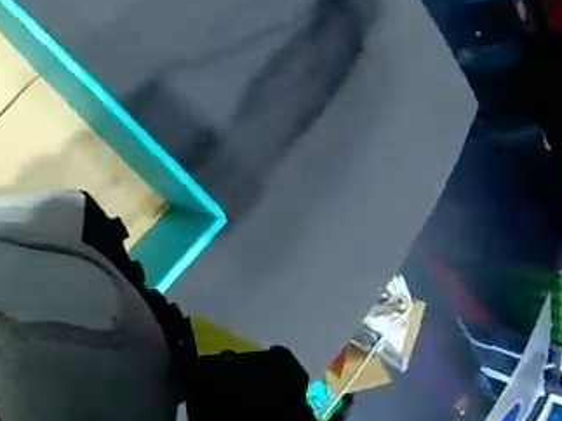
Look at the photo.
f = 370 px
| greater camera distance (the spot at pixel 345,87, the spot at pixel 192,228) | spot at pixel 345,87 |
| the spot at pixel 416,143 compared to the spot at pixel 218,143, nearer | spot at pixel 218,143 |
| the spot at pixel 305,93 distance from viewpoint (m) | 0.496 |
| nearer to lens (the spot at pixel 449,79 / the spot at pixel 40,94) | spot at pixel 40,94 |
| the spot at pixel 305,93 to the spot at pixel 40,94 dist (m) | 0.341 |
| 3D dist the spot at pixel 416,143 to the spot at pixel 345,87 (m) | 0.190 |
